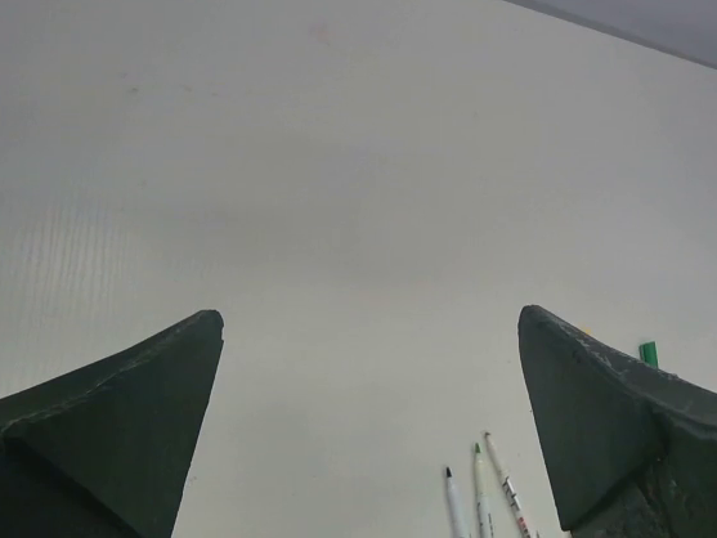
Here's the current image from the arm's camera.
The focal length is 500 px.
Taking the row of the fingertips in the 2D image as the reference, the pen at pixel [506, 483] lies below it.
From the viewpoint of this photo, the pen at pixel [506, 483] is 0.374 metres away.
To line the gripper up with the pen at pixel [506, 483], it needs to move 0.091 metres to the right.
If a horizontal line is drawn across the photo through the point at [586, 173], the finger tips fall below it.
